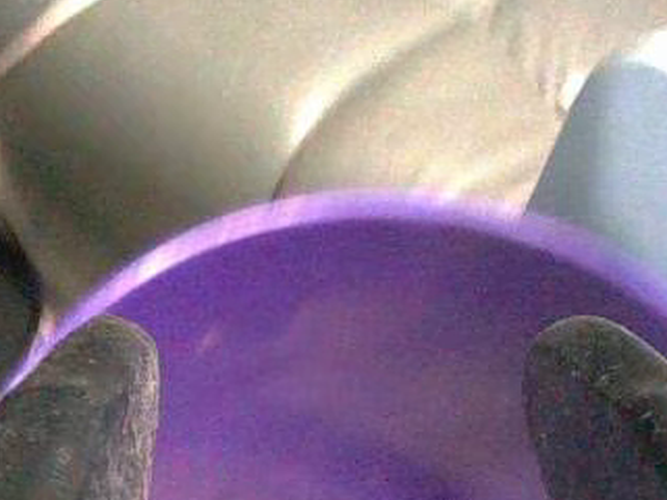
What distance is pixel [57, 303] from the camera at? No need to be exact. 34 in.
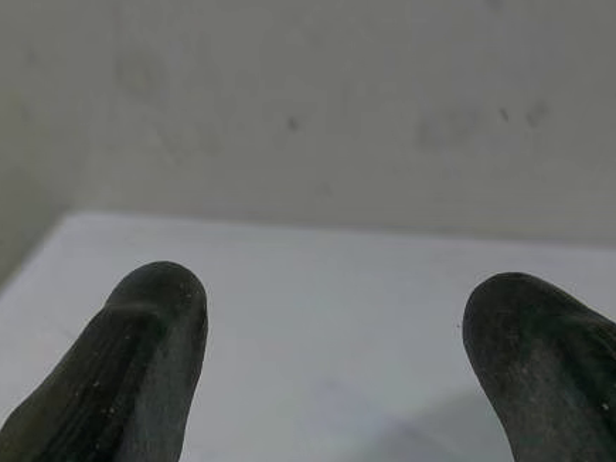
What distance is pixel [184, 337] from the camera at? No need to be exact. 3 in.
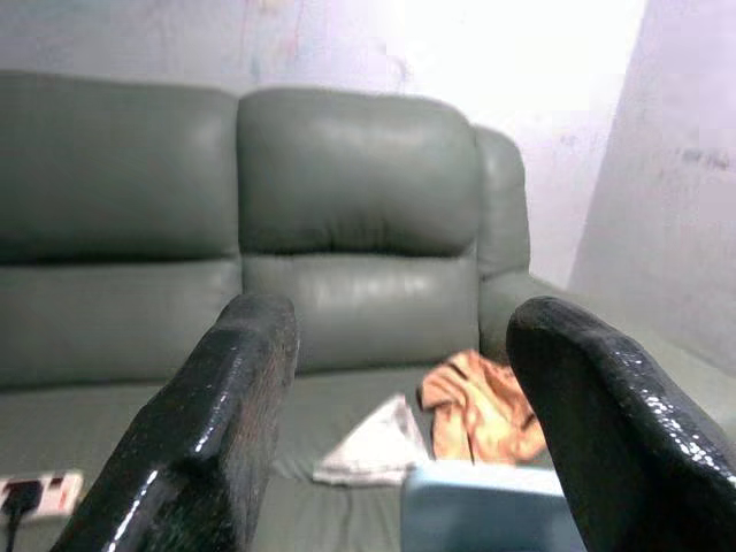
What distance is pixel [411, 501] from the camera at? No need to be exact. 17 in.
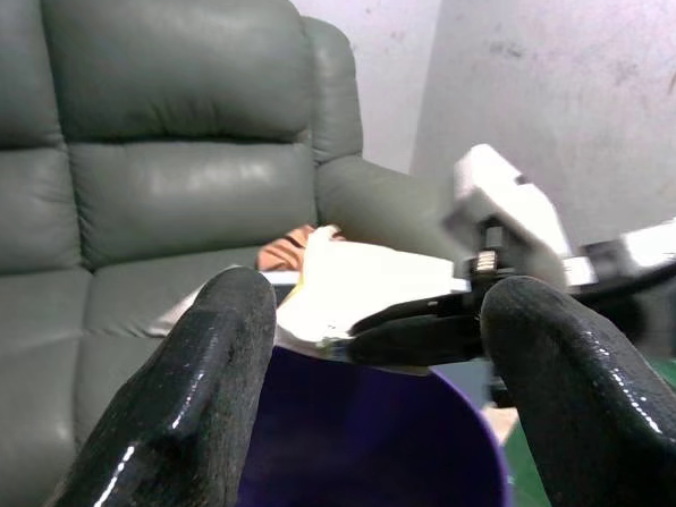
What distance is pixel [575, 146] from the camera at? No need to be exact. 42 in.
